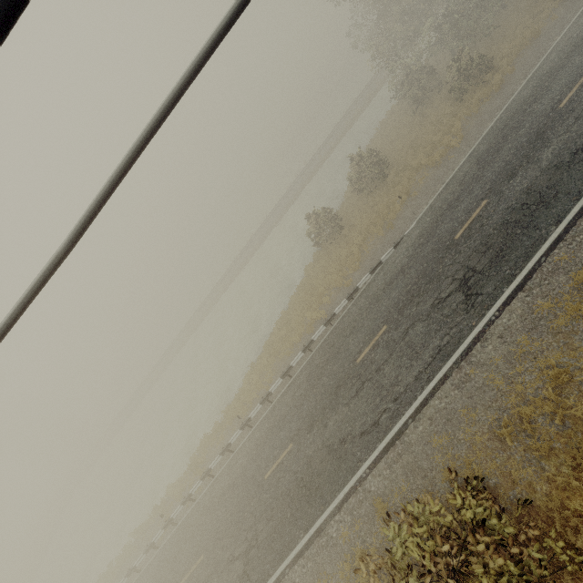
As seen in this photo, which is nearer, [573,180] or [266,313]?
[573,180]

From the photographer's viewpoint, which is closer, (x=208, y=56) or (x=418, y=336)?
(x=208, y=56)

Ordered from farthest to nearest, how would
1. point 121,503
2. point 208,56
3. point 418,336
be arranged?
1. point 121,503
2. point 418,336
3. point 208,56

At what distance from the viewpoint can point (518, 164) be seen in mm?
13180

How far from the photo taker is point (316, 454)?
12867 mm

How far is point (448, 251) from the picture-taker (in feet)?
44.3

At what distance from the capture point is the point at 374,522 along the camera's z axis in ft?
31.9

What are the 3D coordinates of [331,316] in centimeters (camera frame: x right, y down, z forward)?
(231, 146, 1697)

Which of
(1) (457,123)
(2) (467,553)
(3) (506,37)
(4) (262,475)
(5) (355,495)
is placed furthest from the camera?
(3) (506,37)

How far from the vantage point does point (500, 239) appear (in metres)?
11.8

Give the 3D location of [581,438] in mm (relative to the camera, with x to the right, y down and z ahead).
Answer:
(7220, 3661, 7254)

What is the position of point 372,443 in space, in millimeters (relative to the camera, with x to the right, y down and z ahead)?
(3098, 5829, 11203)

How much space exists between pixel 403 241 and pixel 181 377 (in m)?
33.6

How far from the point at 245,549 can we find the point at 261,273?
27.0 m

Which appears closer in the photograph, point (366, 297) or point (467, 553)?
point (467, 553)

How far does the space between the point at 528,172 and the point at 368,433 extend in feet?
42.4

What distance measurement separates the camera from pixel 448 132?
19734 millimetres

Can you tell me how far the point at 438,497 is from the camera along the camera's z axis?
28.6 feet
